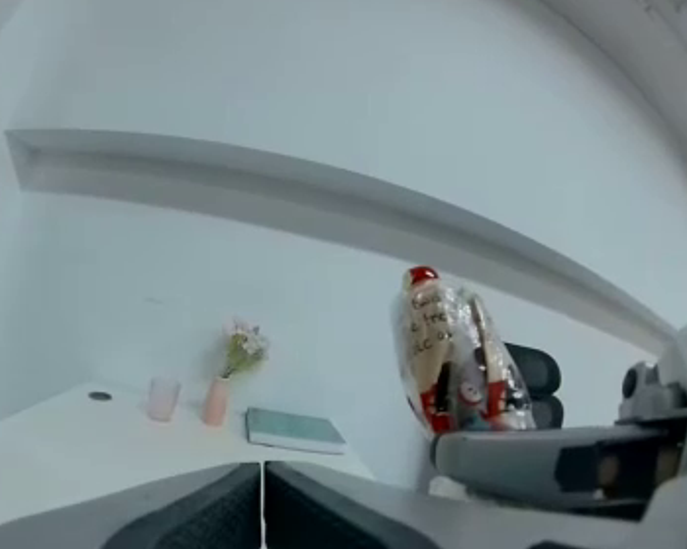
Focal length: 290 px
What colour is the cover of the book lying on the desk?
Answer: The book's cover is green.
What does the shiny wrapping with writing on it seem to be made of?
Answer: It seems to be made of clear plastic.
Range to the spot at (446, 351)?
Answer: It's 6.7 inches away.
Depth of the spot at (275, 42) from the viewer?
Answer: Roughly 30.2 inches.
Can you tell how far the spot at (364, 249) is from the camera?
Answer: Somewhere near 36.3 inches.
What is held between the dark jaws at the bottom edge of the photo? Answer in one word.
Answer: Nothing
